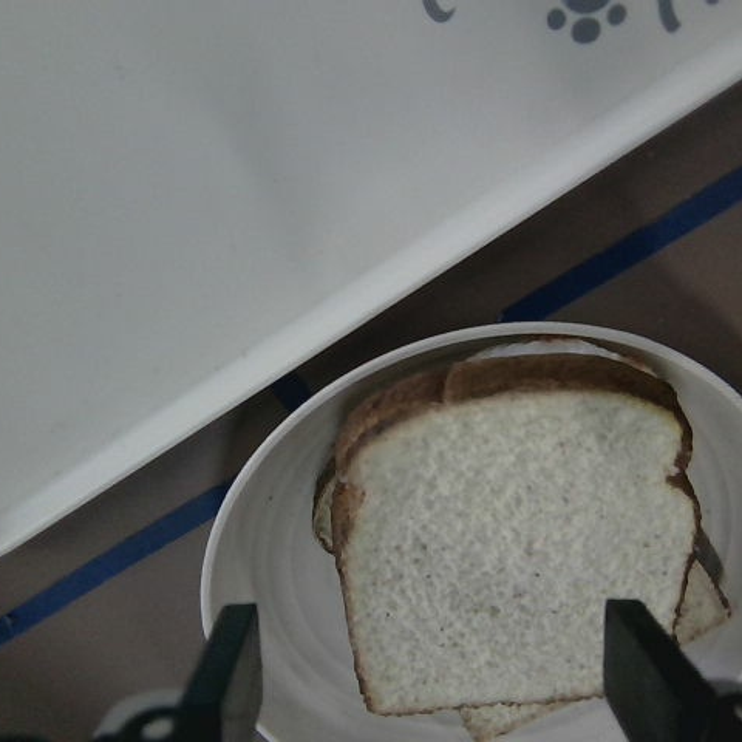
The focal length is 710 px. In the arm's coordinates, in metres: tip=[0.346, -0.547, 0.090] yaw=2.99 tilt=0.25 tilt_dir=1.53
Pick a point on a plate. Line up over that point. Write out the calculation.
Plate: pixel (265, 557)
Spot straight below the gripper: (414, 528)
Error right in the picture: about -0.048 m
Error up in the picture: about -0.032 m
Picture right, in the arm's axes = (cos(yaw), sin(yaw)) = (cos(2.99), sin(2.99)) = (-0.989, 0.151)
Picture up, in the arm's axes = (-sin(yaw), cos(yaw)) = (-0.151, -0.989)
Move = error right * picture right + error up * picture up = -0.048 * (-0.989, 0.151) + (-0.032) * (-0.151, -0.989) = (0.052, 0.024) m
Goal = tip + move = (0.346, -0.547) + (0.052, 0.024) = (0.398, -0.523) m
Length of the move = sqrt(0.052^2 + 0.024^2) = 0.057 m
Already lined up (within 0.02 m)? 0.057 >= 0.02, so no
